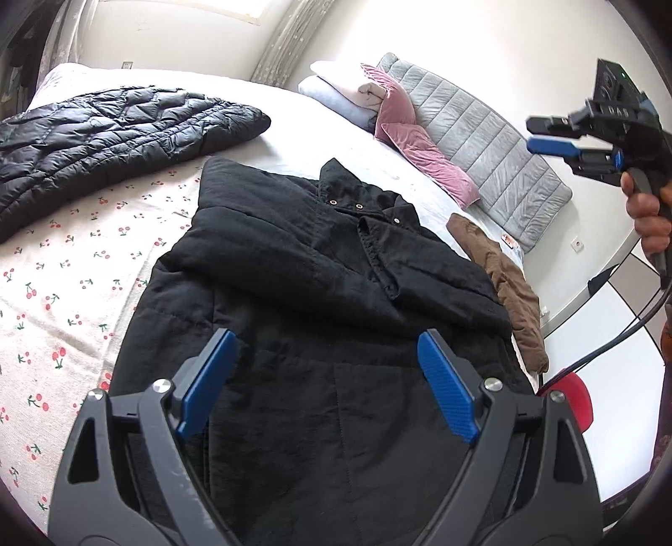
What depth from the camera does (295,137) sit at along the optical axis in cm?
65.0

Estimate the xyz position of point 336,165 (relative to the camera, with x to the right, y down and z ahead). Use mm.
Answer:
(20, -206, 488)

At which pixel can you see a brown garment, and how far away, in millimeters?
(504,290), 580 millimeters

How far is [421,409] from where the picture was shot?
21.8 centimetres

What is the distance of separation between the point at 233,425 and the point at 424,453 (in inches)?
6.71

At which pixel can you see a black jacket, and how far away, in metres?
(336, 294), 0.242 metres

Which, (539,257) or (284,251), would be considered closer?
(284,251)

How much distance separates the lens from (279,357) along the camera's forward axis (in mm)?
185

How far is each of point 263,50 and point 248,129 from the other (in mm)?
1819

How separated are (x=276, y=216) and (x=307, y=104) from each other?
1123 mm

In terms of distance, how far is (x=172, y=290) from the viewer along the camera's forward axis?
168mm

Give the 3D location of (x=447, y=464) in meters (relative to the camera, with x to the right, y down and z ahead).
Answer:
(0.117, 0.190, 0.176)

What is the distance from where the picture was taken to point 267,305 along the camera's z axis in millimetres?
212

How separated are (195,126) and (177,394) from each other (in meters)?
0.438

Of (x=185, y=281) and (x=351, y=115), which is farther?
(x=351, y=115)

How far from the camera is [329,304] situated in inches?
9.18

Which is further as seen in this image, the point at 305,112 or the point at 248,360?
the point at 305,112

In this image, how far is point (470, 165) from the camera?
1.346 metres

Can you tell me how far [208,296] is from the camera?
0.598 feet

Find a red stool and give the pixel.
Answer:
(571, 399)
